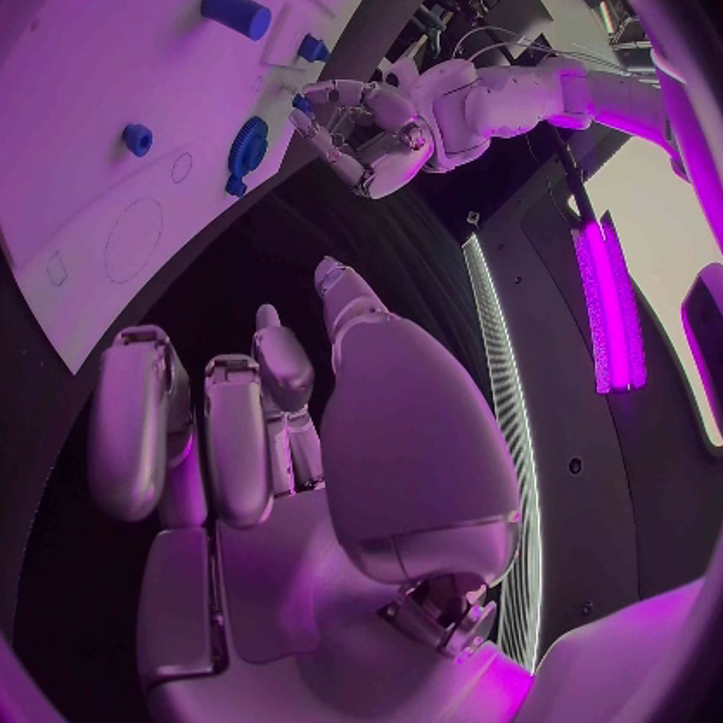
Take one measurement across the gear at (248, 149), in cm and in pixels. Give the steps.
Real size ≈ 8.0 cm
Edges: (227, 192), (263, 120)
Size in the image = √((263 - 227)² + (192 - 120)²) = 80 px
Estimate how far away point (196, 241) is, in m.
0.291
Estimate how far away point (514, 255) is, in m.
2.011
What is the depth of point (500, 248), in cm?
221.6
